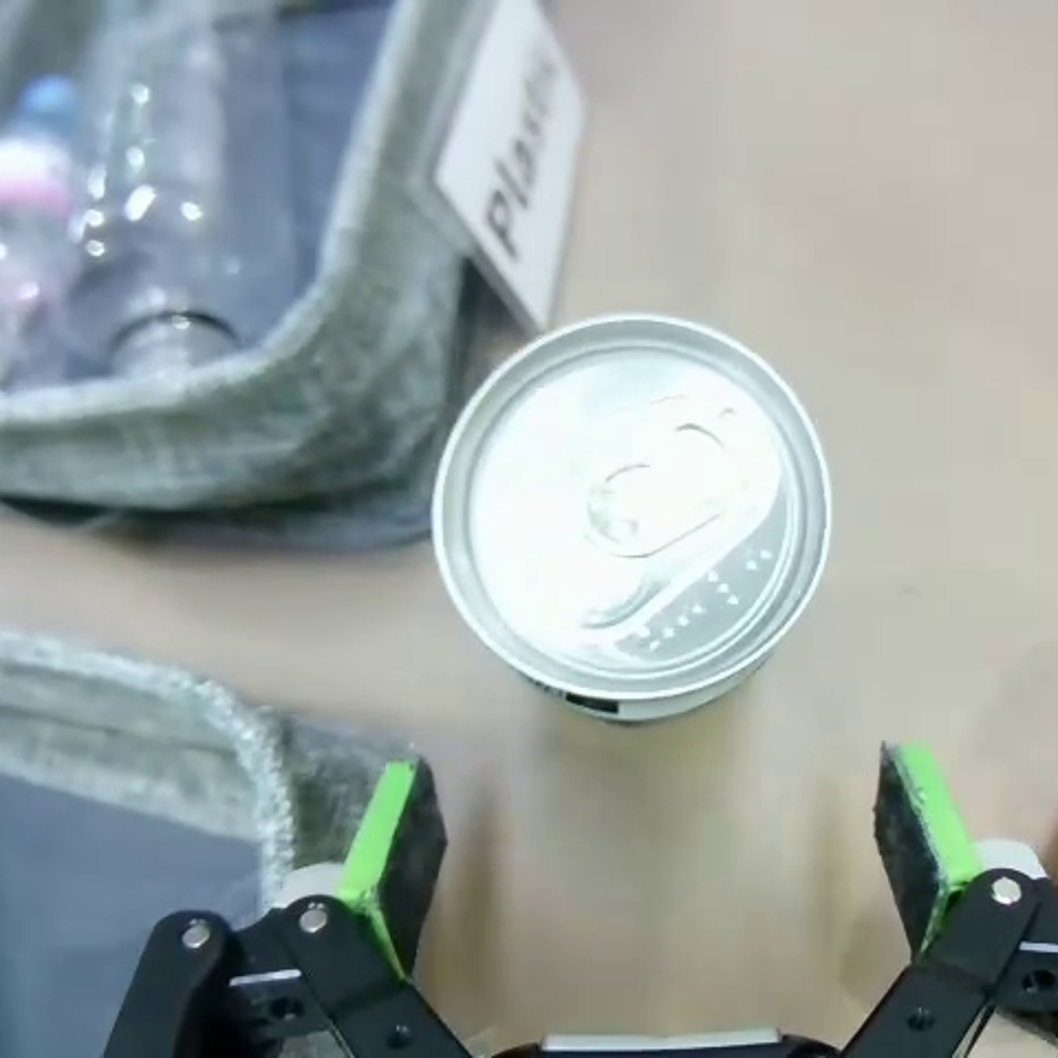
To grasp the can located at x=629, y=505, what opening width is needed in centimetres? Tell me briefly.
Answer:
The breadth of the can located at x=629, y=505 is about 5.3 centimeters.
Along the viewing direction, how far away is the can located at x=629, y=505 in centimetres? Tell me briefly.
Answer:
The can located at x=629, y=505 lies at roughly 10.6 centimeters from the camera.
